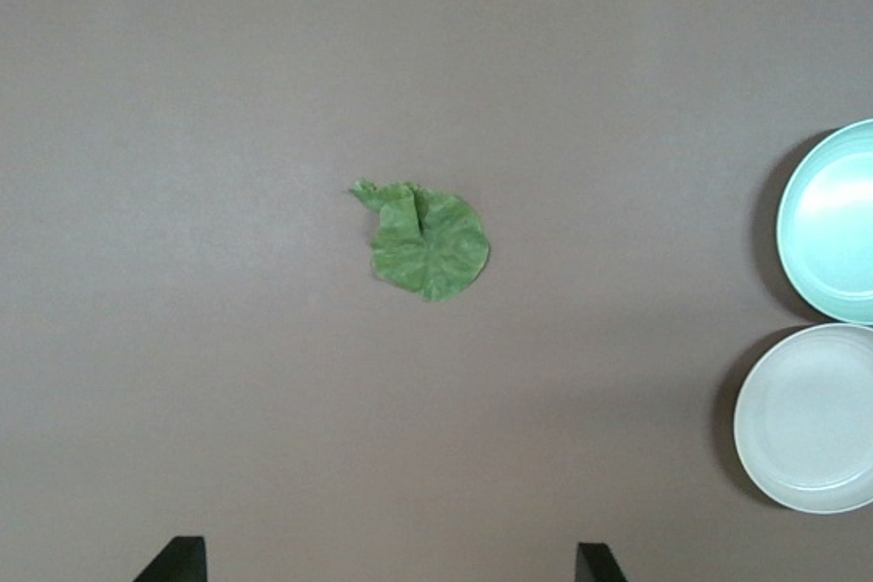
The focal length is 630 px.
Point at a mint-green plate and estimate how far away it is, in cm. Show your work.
Pixel: (859, 233)
Edge pixels: (860, 122), (860, 322)
Apparent size = 322 - 122 = 200 px
Real size ≈ 19.3 cm
Distance from the camera = focal length · real size / apparent size = 630 · 19.3 / 200 = 60.8 cm
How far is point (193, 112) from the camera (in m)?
0.611
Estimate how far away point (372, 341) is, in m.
0.642
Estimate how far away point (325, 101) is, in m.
0.610
